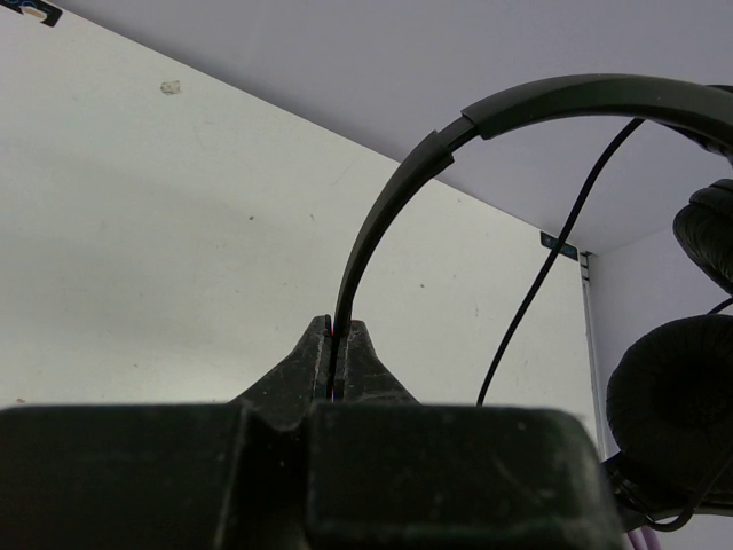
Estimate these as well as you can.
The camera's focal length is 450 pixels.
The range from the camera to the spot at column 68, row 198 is 0.52 meters.
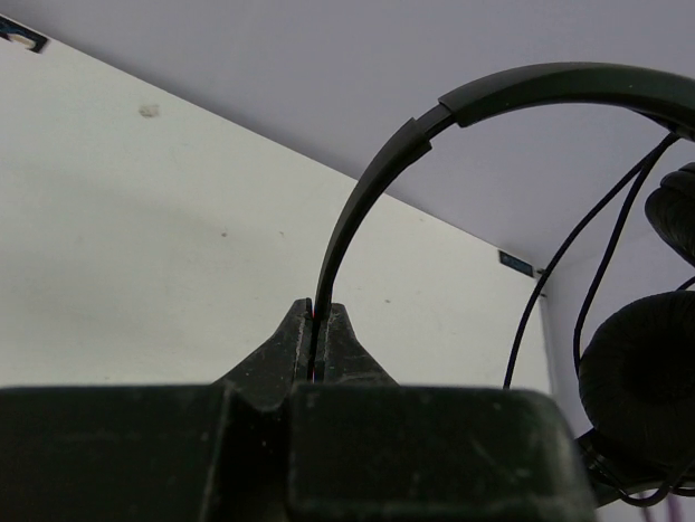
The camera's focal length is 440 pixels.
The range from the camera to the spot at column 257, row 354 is 0.10 meters.
